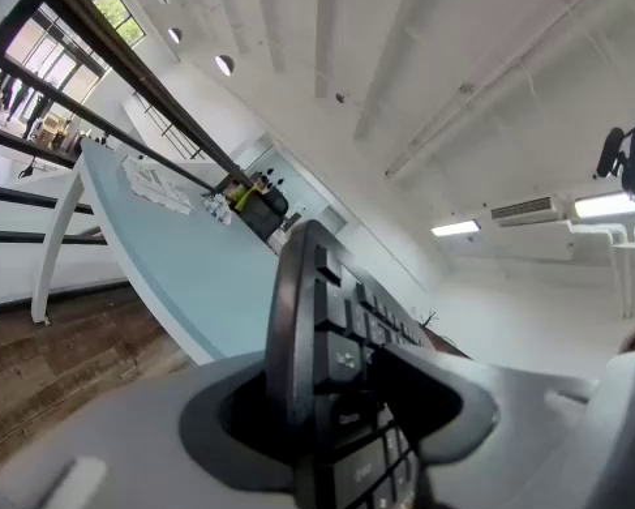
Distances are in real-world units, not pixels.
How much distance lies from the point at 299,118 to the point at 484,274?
5.350 metres

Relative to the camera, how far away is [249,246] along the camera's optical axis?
1.071 meters

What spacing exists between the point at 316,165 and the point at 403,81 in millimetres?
2403

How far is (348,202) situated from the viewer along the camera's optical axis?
407.8 centimetres

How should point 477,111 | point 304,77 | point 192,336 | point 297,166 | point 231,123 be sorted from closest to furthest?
1. point 192,336
2. point 477,111
3. point 304,77
4. point 231,123
5. point 297,166

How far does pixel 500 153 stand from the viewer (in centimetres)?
167.5

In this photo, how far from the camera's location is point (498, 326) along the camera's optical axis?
7.234 feet

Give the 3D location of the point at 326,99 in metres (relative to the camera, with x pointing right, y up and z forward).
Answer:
(0.138, 3.574, 3.826)

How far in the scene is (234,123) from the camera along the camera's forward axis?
4170 mm

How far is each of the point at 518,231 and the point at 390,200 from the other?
8.516 ft

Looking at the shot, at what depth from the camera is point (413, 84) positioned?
6.640ft

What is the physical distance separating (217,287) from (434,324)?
13.701ft

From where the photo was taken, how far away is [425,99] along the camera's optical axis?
2.075m

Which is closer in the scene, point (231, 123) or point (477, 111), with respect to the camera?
point (477, 111)

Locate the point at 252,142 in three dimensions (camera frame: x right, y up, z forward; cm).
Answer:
(-161.6, 267.3, 429.0)

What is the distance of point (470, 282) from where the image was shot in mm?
3343

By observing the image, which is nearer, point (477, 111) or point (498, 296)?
point (477, 111)

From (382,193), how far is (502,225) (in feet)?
8.725

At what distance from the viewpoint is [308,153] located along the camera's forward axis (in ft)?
13.424

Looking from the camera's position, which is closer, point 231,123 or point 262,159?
point 231,123

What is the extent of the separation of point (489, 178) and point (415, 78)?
175.8 centimetres

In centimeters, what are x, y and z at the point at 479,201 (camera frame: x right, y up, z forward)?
(258.4, 85.7, 248.9)

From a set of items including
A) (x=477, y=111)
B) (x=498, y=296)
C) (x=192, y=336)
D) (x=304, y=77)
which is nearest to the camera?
(x=192, y=336)
